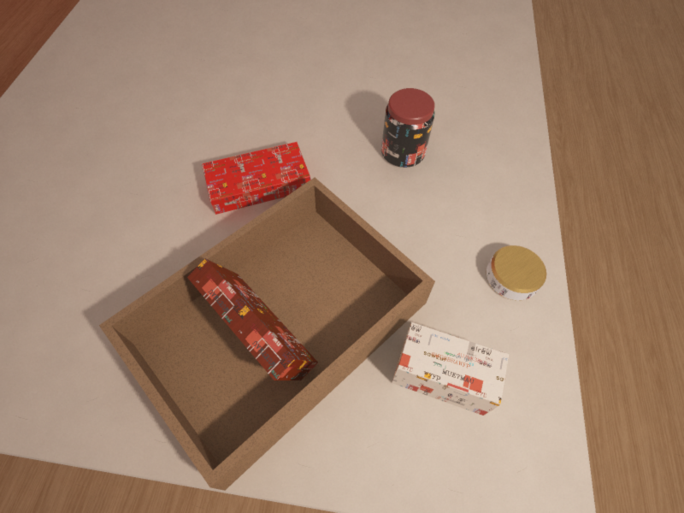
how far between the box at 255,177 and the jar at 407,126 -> 10.8 inches
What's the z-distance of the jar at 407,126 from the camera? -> 28.9 inches
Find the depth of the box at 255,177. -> 29.8 inches
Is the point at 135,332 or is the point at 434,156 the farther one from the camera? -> the point at 434,156
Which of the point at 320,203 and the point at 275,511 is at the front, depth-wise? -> the point at 320,203
